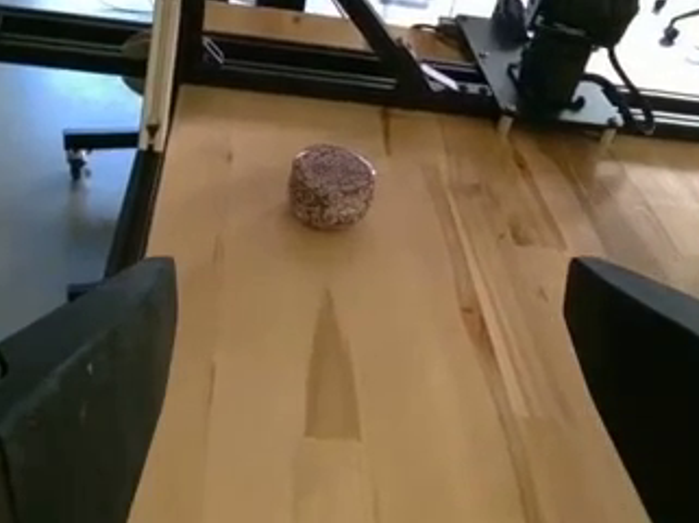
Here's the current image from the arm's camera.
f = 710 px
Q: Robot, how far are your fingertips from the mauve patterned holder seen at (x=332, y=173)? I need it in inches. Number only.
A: 15.8
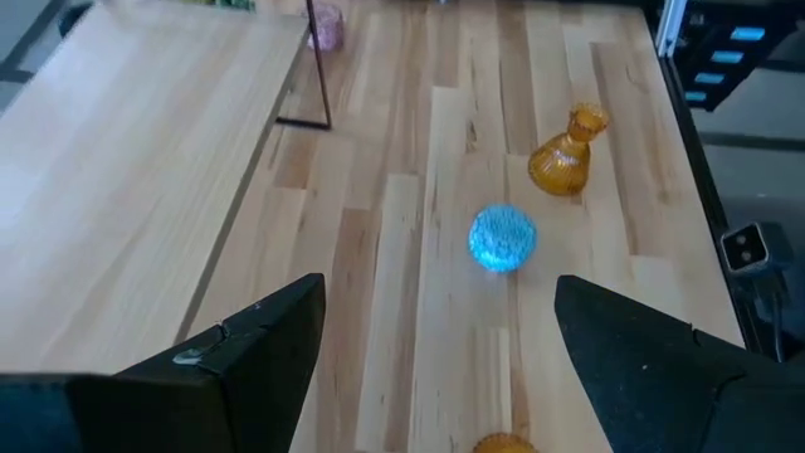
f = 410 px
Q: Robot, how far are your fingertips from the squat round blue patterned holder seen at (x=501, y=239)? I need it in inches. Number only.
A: 11.6
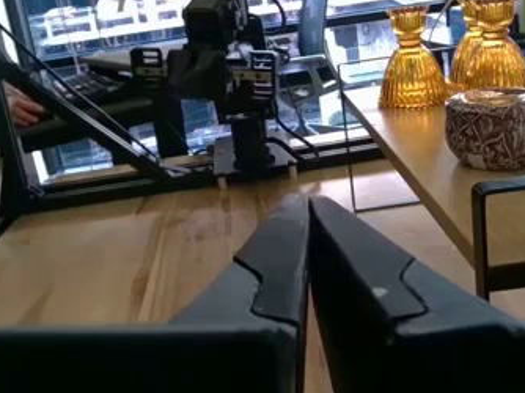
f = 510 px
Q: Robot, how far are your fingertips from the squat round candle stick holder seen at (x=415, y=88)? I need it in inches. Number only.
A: 15.9
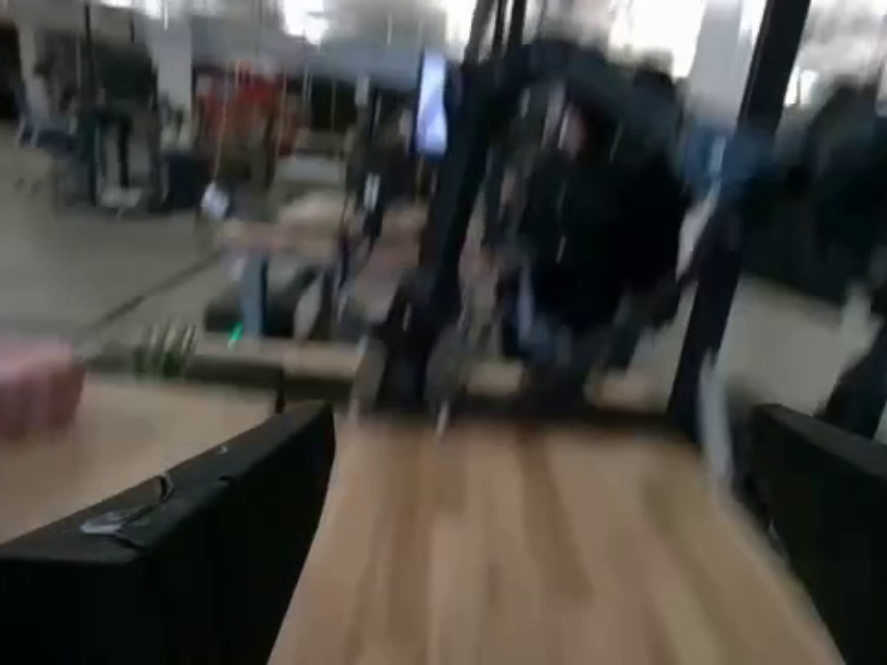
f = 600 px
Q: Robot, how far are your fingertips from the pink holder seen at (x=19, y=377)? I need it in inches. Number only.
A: 13.7
